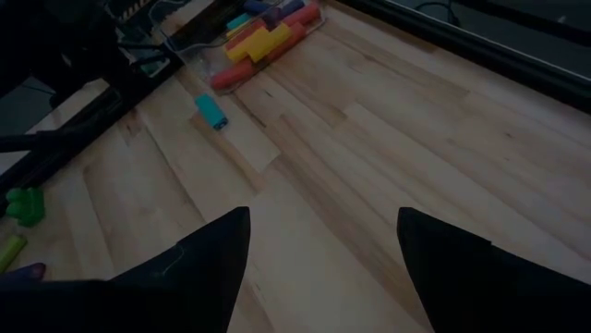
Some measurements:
Q: Please tell me how far I should go up or down in the gripper frame to center on the red block at (241,72).
(1) down: 1.1 inches
(2) up: 1.1 inches
A: 2
Q: distance left right from fingers to the teal block at (214,116)?
(1) right: 5.4 inches
(2) left: 5.4 inches
A: 2
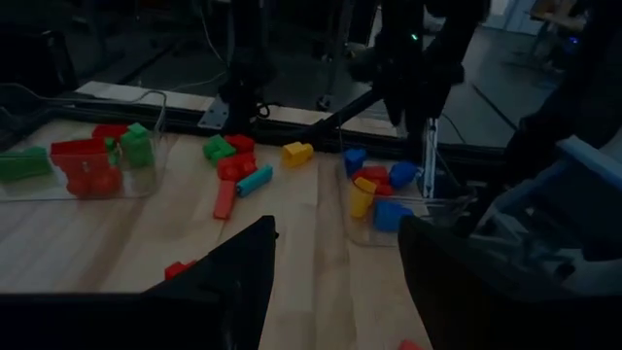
Q: distance left right from fingers to the red block at (225,198)?
(1) right: 5.7 inches
(2) left: 5.7 inches
A: 2
